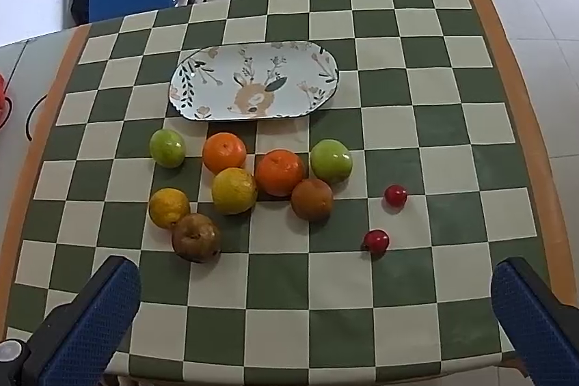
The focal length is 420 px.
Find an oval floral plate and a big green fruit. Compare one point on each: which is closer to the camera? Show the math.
Oval floral plate: pixel (256, 80), depth ≈ 67.4 cm
Big green fruit: pixel (331, 163), depth ≈ 55.5 cm
Depths: 55.5 < 67.4
Closer to the camera: big green fruit
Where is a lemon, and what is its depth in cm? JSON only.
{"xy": [168, 206], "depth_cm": 53.7}
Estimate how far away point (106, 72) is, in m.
0.73
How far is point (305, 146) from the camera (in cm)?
61.1
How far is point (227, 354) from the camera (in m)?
0.46
